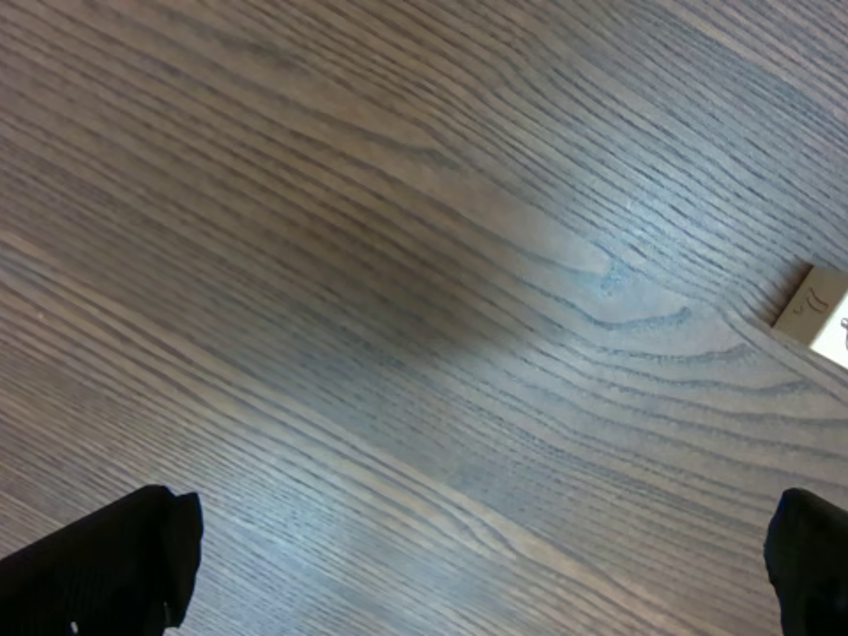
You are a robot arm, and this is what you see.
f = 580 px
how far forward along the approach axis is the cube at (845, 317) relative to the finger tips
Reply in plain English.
Still 11.5 cm.
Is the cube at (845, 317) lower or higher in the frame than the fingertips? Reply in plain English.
In the frame, the cube at (845, 317) appears higher than the fingertips.
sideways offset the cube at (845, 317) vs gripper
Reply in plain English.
Just about 13.9 cm to the right.
